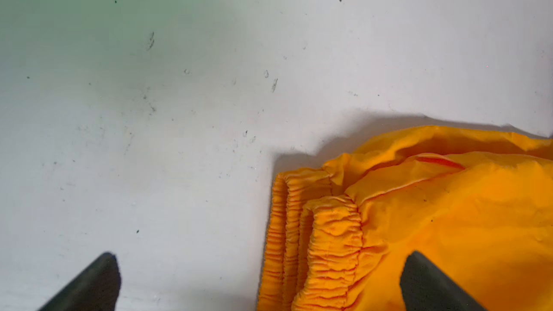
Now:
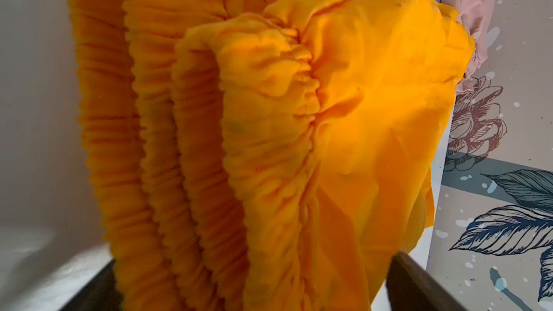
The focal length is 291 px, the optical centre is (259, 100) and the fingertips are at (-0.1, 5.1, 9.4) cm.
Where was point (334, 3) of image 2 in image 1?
[379, 194]
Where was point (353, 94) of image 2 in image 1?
[381, 243]
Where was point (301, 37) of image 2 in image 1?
[358, 209]
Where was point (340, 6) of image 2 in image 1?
[383, 196]
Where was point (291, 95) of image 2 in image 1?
[343, 236]
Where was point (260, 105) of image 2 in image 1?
[325, 237]
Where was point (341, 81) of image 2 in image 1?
[373, 235]
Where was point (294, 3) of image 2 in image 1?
[357, 191]
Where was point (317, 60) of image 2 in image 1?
[364, 221]
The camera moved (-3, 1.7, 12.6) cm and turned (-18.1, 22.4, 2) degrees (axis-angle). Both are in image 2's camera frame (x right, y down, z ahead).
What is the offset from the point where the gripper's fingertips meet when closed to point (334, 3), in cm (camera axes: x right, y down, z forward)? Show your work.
In image 1: (379, 194)
Lens distortion: small, but non-square pixels can throw off triangulation
Depth ≈ 10.1 cm
Right of the camera ≈ 2.6 cm
Down from the camera ≈ -3.1 cm
Offset = (right, down, depth) − fingertips = (2.6, -3.1, 10.1) − (-0.1, 5.1, 9.4) = (2.7, -8.2, 0.7) cm
Between the fingers? no
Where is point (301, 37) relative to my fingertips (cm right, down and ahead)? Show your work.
In image 1: (358, 209)
Lens distortion: small, but non-square pixels can throw off triangulation
Depth ≈ 9.3 cm
Right of the camera = (x − centre x) × depth / focal length = (301 − 259) × 9.3 / 291 = 1.3 cm
Down from the camera = (y − centre y) × depth / focal length = (37 − 100) × 9.3 / 291 = -2.0 cm
Offset = (right, down, depth) − fingertips = (1.3, -2.0, 9.3) − (-0.1, 5.1, 9.4) = (1.4, -7.1, -0.1) cm
Between the fingers? no
